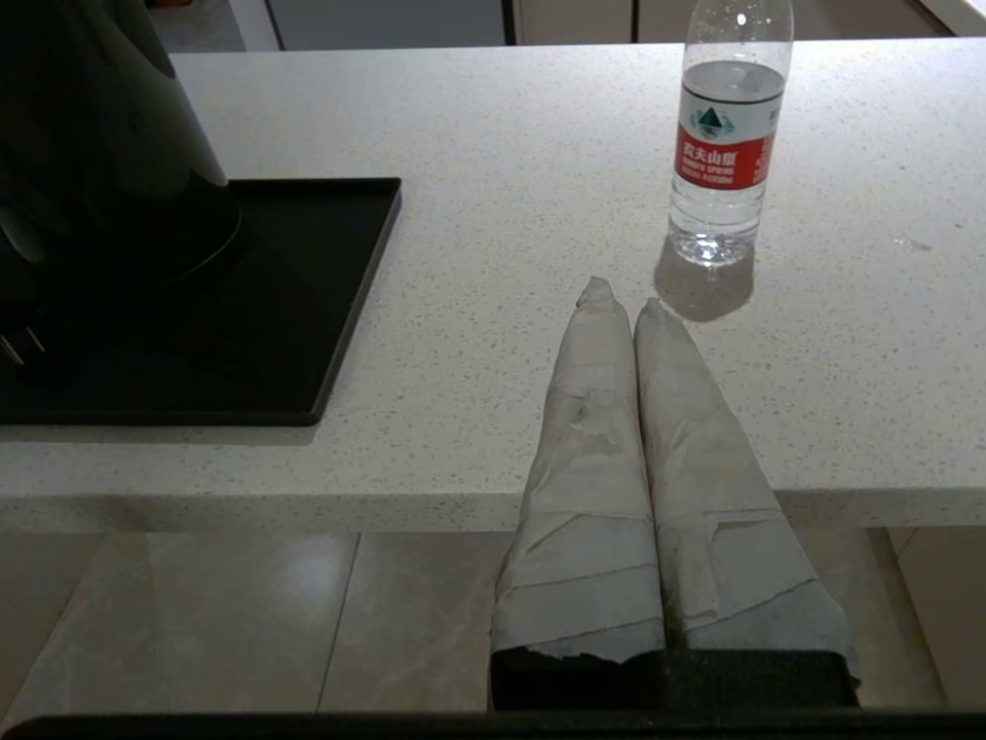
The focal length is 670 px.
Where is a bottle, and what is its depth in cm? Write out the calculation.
Position in the image: (730, 134)
Opposite edges: (677, 127), (774, 138)
Size in pixels = sqrt((774 - 677)**2 + (138 - 127)**2) = 98 px
Actual size ~ 5.8 cm
Depth = focal length * actual size / size in pixels = 670 * 5.8 / 98 = 39.7 cm
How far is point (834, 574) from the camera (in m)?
1.161
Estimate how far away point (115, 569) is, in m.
1.191
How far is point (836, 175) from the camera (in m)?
0.538
